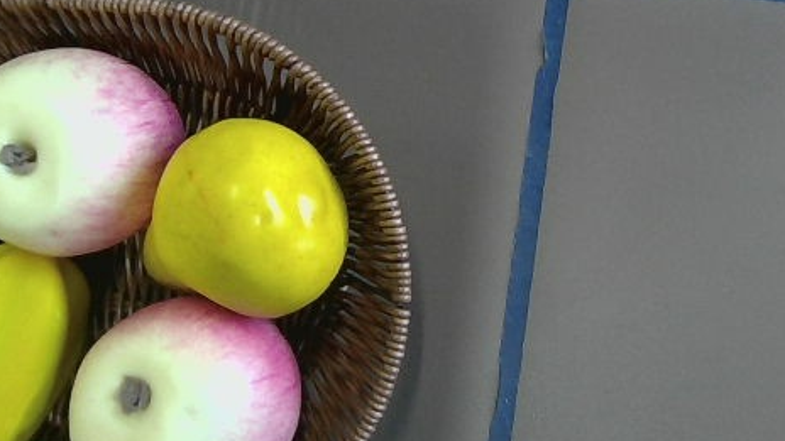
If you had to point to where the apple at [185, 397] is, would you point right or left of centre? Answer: left
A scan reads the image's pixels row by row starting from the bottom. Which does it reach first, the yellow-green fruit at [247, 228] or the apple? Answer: the apple
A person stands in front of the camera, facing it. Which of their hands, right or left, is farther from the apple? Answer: left
